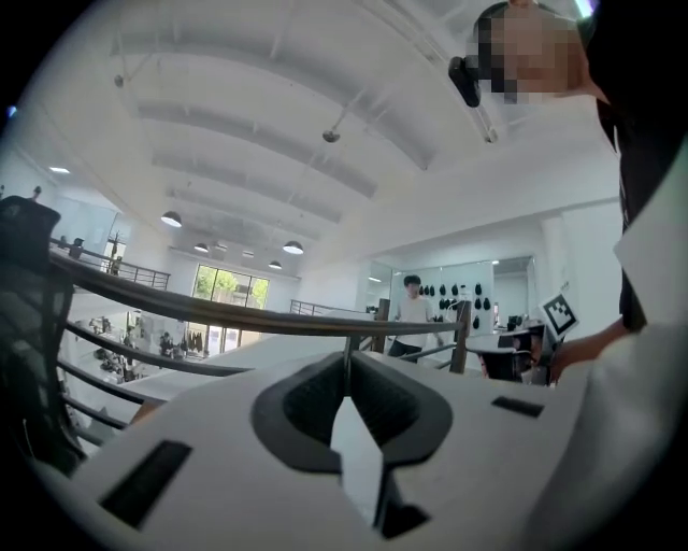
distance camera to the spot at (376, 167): 2.8 m
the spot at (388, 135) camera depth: 2.0 m
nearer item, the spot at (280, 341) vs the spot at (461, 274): the spot at (280, 341)
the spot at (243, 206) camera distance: 4.3 m
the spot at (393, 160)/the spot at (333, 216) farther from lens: the spot at (333, 216)
